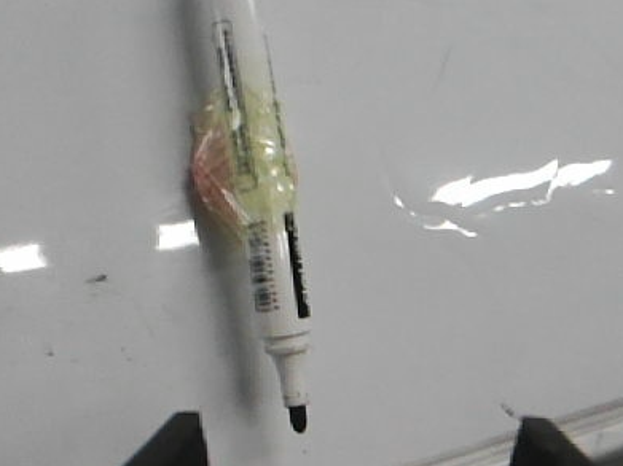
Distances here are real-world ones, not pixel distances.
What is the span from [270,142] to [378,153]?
2.09 inches

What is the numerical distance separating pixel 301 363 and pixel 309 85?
8.7cm

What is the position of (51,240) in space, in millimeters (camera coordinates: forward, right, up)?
(211, -68, -2)

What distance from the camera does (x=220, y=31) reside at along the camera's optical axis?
0.692 ft

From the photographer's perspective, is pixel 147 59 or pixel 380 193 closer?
pixel 147 59

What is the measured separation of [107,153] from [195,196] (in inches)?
1.03

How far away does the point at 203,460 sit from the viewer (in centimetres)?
10.4

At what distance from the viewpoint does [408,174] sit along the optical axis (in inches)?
10.09

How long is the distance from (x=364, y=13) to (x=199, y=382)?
12.6 cm

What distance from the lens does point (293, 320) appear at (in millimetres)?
207

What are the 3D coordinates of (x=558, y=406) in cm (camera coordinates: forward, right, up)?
(27.7, 8.9, -6.2)

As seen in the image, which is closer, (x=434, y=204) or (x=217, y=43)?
(x=217, y=43)

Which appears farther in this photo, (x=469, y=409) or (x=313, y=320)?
(x=469, y=409)

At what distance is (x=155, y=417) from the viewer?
22.0cm

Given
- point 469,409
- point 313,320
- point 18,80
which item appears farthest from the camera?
point 469,409

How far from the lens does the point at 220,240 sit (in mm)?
230

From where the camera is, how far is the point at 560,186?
11.09 inches

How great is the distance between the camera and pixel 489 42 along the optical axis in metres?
0.27

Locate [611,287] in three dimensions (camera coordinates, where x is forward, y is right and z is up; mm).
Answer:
(290, 113, -20)

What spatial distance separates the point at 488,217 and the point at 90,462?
148mm

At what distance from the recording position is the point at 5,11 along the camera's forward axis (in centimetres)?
21.0

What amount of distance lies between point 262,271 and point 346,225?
4.7 cm

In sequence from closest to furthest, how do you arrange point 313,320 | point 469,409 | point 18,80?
point 18,80
point 313,320
point 469,409
